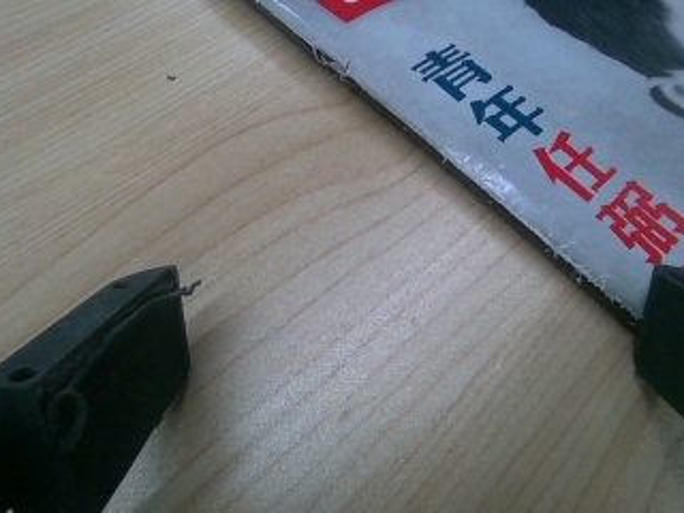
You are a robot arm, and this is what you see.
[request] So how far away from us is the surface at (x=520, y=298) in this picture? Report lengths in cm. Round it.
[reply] It's about 10 cm away.
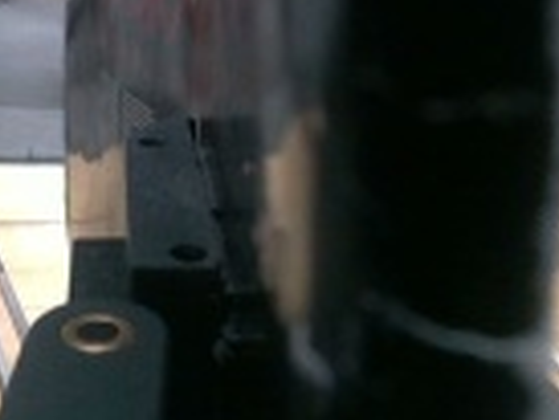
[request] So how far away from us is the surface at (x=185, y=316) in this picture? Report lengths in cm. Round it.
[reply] It's about 8 cm away.
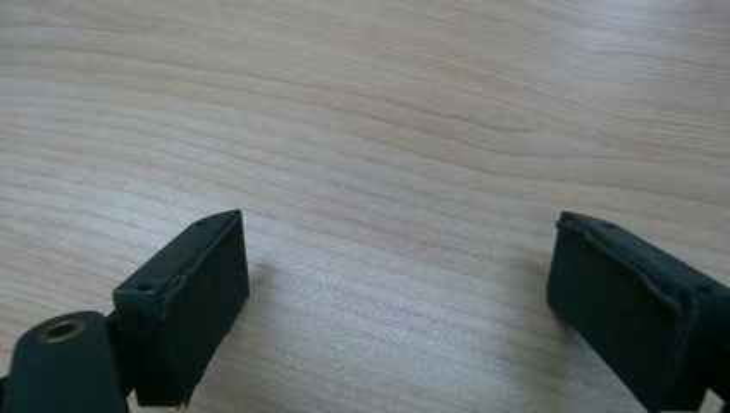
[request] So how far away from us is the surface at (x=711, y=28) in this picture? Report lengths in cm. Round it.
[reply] It's about 15 cm away.
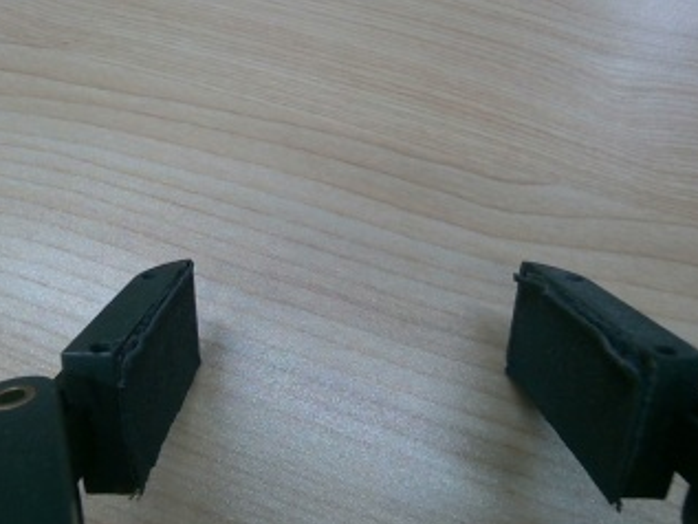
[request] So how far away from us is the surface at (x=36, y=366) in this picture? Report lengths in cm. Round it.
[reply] It's about 10 cm away.
